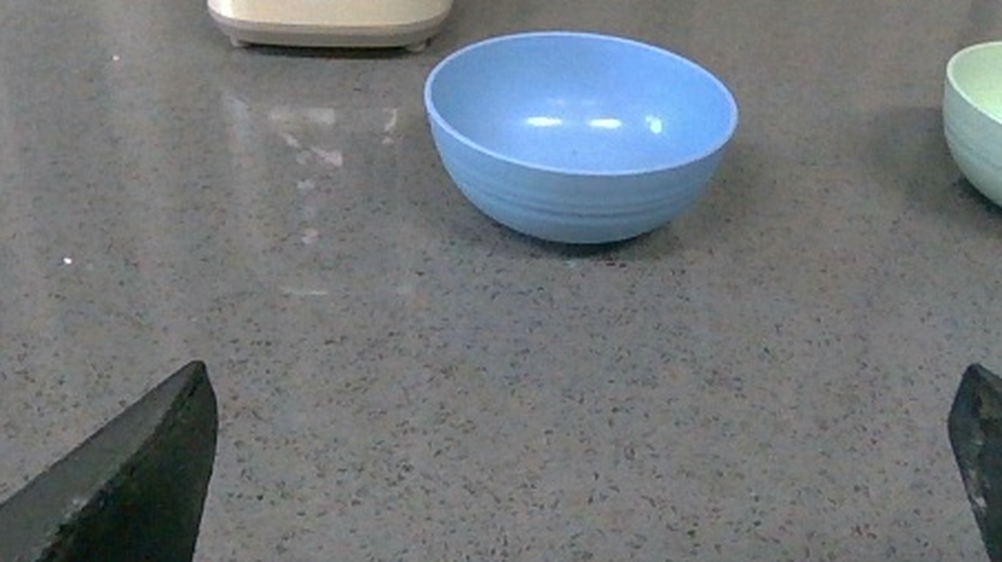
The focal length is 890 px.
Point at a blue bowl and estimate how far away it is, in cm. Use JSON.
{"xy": [578, 140], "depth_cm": 44.5}
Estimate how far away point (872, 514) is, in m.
0.27
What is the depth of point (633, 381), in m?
0.31
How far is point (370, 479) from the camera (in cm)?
27.2
